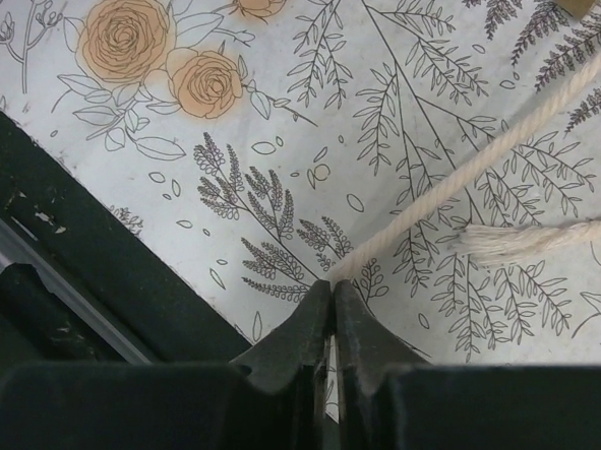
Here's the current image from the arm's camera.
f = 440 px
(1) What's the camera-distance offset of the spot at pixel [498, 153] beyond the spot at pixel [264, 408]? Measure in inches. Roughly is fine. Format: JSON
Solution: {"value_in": 4}
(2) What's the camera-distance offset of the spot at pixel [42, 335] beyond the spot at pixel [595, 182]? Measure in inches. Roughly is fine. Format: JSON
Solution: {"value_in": 1}
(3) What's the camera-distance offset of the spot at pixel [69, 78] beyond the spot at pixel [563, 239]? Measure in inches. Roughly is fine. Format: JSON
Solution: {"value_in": 2}
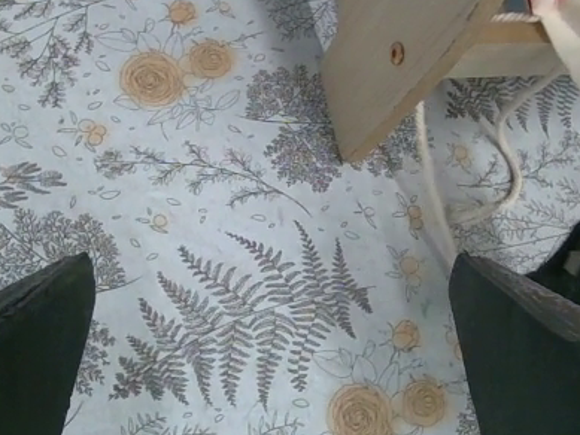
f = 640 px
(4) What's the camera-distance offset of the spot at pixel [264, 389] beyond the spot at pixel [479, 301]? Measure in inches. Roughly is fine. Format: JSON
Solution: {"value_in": 9}
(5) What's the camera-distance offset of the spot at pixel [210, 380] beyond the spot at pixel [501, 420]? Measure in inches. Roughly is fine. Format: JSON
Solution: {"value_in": 9}
